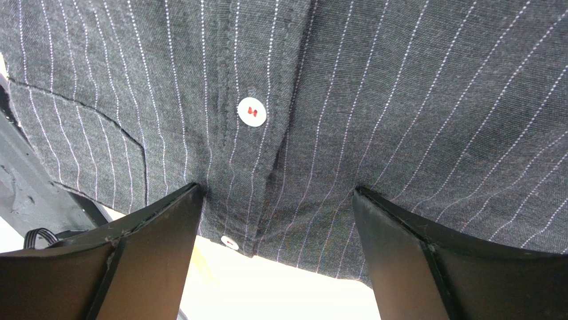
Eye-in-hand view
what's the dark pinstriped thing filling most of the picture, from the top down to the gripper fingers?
it's a dark grey pinstriped shirt.
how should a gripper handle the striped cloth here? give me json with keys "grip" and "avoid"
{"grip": "pinch a fold of the fabric gently and lift slowly", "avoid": "yanking hard or snagging the stitching"}
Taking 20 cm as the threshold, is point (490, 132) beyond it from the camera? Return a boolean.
False
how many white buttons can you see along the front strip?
there are two white buttons on it.
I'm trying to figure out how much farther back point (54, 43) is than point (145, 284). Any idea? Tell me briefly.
4.0 cm behind.
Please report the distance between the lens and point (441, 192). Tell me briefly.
12.4 cm from the camera.
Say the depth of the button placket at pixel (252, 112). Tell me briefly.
The button placket at pixel (252, 112) sits about 11.6 cm away.
